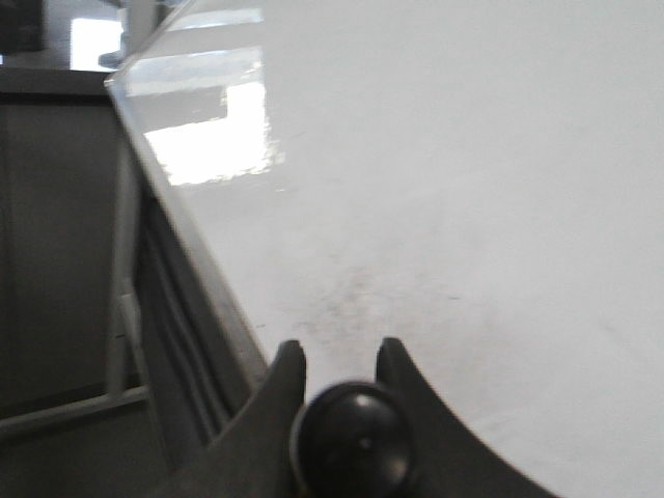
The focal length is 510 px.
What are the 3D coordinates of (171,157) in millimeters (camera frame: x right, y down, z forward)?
(-186, -92, 576)

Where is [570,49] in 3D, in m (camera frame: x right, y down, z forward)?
(0.158, -0.127, 0.346)

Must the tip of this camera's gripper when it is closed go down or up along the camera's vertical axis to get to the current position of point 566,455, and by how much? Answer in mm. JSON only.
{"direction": "down", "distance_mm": 70}

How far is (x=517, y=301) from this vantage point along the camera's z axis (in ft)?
0.94

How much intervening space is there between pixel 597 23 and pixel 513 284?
0.19 metres

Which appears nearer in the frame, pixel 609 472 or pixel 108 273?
pixel 609 472

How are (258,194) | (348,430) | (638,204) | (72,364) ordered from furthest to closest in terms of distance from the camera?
(72,364), (258,194), (638,204), (348,430)

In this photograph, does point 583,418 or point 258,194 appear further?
point 258,194

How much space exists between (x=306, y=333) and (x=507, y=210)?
0.16 meters

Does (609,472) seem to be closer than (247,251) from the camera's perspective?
Yes

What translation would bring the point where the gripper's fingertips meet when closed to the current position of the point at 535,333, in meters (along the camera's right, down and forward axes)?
(0.106, 0.019, 0.156)

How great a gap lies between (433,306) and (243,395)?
6.11 inches

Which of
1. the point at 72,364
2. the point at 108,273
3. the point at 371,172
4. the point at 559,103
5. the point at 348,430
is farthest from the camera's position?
the point at 72,364

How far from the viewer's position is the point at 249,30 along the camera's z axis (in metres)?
0.62

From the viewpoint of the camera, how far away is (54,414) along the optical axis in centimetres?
114.2

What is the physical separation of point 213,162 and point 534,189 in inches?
13.02

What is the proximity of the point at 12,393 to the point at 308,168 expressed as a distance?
3.313ft

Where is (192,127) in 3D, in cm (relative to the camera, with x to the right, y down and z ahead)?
(-16.4, -12.7, 58.3)

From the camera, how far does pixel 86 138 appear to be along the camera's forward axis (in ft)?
2.84

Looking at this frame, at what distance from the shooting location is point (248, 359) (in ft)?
1.20

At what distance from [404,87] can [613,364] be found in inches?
10.45

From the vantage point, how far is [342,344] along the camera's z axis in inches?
13.22

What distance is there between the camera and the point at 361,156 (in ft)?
1.35

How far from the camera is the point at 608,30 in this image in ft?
1.10

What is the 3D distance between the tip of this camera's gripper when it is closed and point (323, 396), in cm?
3.3

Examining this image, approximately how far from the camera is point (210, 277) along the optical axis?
0.44 metres

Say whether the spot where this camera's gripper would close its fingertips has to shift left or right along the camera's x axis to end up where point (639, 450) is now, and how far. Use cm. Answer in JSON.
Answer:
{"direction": "right", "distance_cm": 13.3}
